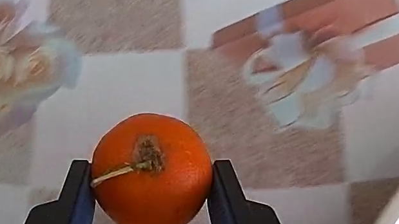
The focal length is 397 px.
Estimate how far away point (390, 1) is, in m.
0.168
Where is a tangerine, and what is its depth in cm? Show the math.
Position in the image: (153, 183)
Endpoints: (91, 174), (212, 174)
Size in pixels = 212 - 91 = 121 px
Actual size ≈ 3.4 cm
Distance = focal length * actual size / size in pixels = 397 * 3.4 / 121 = 11.2 cm
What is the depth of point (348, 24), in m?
0.168
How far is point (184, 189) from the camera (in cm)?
10.5
